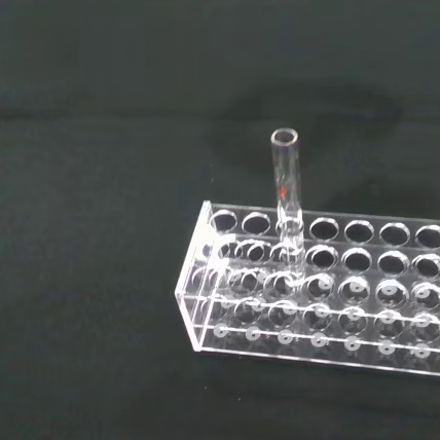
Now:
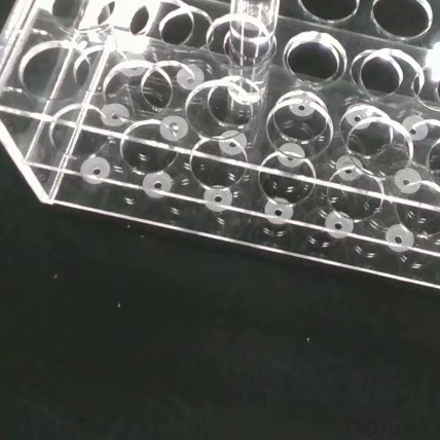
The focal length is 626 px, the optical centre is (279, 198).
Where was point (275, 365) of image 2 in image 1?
[325, 423]
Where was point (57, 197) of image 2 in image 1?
[203, 345]
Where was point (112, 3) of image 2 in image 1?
[226, 245]
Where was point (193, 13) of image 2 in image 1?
[263, 245]
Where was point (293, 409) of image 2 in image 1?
out of view
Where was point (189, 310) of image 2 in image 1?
[276, 398]
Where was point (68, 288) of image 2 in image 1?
[212, 392]
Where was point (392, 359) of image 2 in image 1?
[389, 414]
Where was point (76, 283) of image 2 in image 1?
[216, 389]
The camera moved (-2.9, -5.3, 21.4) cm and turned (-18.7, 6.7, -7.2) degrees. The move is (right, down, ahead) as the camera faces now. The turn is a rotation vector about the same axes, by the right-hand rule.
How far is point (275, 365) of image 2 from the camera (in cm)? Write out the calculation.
Same point in image 1: (325, 423)
Lens distortion: small
Without the rotation = (325, 423) rotated by (18.7, -6.7, 7.2) degrees = (236, 209)
Shift in y = 209 - 365 = -156 px
Pixels from centre = 209 - 198 = 11 px
Depth = (focal length · move down - pixels from centre · move ahead) / shift = (626 · (-5.3) - 11 · 21.4) / (-156) = (-3317.8 - 235.4) / (-156) = -3553.2 / (-156) = 22.8 cm
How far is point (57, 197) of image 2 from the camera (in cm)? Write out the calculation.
Same point in image 1: (203, 345)
Lens distortion: small
Without the rotation = (203, 345) rotated by (18.7, -6.7, 7.2) degrees = (124, 124)
Shift in y = 124 - 197 = -73 px
Pixels from centre = 124 - 198 = -74 px
Depth = (focal length · move down - pixels from centre · move ahead) / shift = (626 · (-5.3) - (-74) · 21.4) / (-73) = (-3317.8 - (-1583.6)) / (-73) = -1734.2 / (-73) = 23.8 cm
